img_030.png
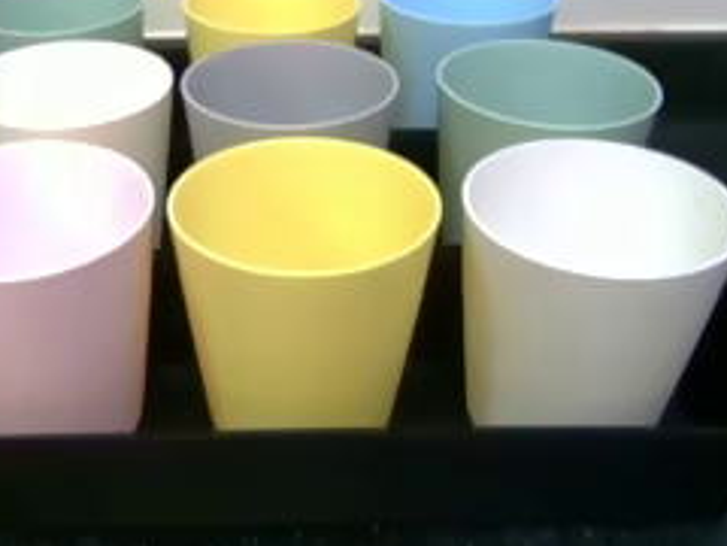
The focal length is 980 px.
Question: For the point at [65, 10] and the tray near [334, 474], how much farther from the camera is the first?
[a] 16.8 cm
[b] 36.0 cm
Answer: [a]

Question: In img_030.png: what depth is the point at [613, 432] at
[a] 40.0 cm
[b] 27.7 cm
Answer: [b]

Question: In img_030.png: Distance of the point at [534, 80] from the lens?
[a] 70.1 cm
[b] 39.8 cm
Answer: [b]

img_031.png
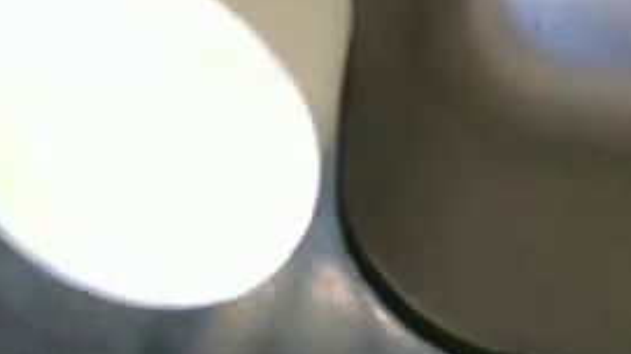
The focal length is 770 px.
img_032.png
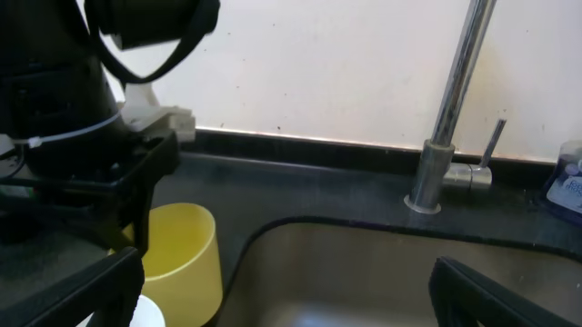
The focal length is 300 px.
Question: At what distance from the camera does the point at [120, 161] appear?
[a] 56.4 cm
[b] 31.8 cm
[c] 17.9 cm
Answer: [c]

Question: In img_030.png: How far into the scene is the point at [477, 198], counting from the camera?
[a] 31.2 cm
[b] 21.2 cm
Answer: [a]

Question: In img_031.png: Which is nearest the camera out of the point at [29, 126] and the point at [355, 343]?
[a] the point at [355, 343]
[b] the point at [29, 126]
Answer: [b]

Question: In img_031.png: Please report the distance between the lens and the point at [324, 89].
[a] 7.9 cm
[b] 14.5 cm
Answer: [b]

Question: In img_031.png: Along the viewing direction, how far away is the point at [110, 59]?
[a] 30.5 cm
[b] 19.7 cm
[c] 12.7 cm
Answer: [c]

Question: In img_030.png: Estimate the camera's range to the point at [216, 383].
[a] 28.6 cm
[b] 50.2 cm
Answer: [a]

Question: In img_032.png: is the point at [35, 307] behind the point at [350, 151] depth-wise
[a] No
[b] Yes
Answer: [a]

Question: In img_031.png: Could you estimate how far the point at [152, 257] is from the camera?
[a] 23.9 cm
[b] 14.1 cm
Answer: [b]

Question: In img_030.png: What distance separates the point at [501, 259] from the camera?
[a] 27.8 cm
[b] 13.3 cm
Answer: [a]

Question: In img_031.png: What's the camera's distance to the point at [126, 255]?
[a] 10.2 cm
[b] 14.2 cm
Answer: [b]

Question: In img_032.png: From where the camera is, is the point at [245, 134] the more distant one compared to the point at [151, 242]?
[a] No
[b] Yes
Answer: [b]

